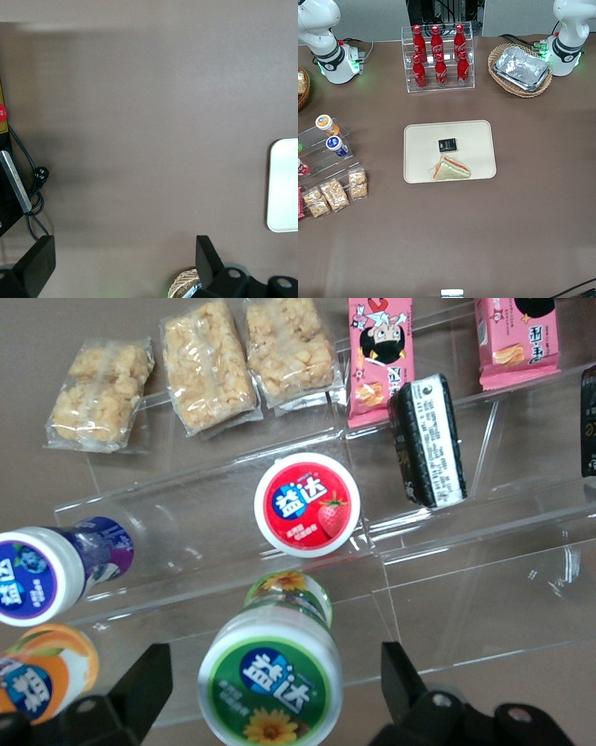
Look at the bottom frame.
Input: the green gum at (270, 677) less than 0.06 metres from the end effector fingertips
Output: Yes.
